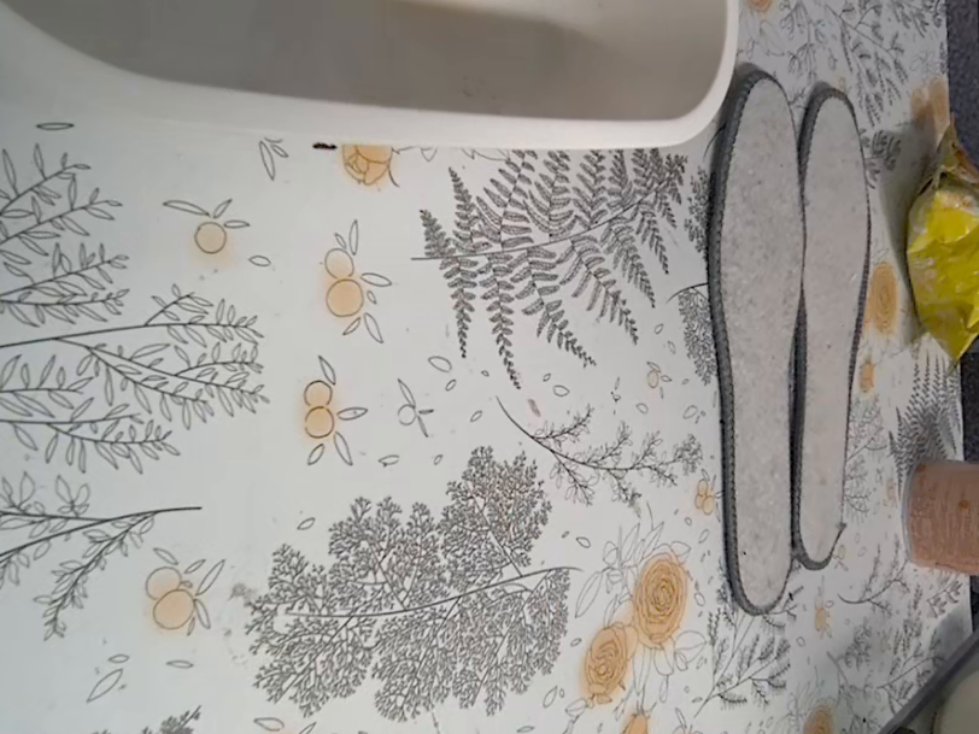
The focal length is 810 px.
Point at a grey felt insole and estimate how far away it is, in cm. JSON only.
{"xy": [825, 142], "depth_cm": 46.8}
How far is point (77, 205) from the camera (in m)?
0.201
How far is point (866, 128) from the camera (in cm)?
52.2
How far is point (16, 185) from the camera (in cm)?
19.2
